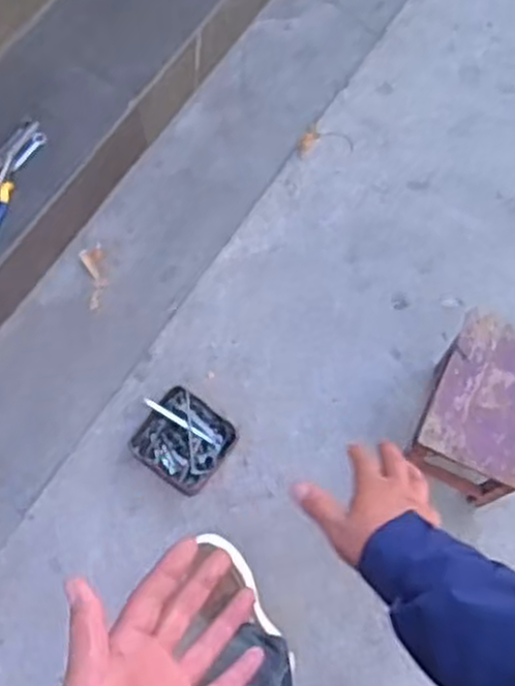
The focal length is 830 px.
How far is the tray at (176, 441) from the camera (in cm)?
154.3
